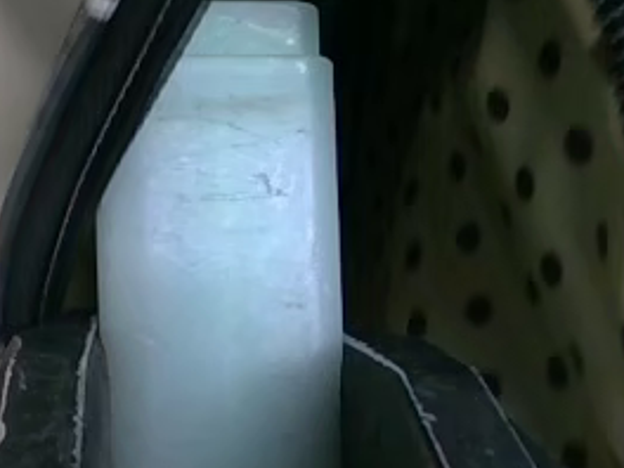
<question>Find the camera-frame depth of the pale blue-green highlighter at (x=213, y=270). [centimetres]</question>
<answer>8.8 cm</answer>
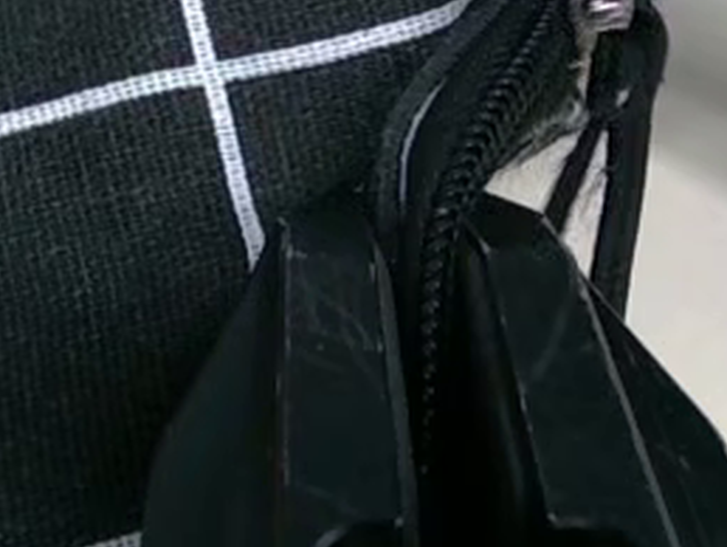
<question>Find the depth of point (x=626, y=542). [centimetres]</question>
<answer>6.2 cm</answer>
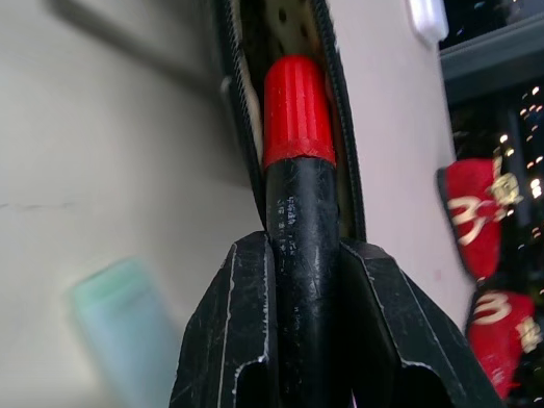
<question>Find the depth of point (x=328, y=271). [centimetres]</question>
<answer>8.5 cm</answer>
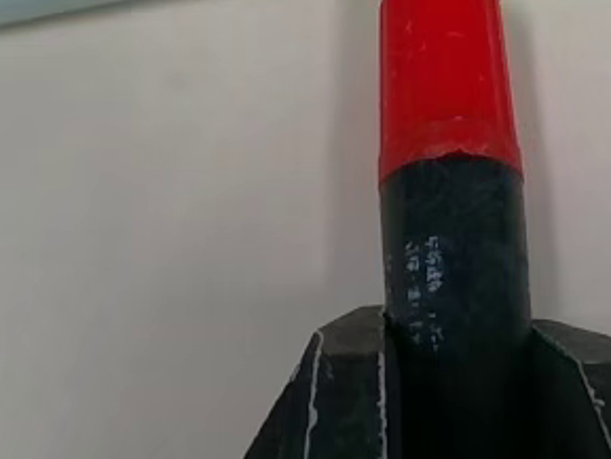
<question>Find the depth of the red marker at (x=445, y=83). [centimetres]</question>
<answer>10.1 cm</answer>
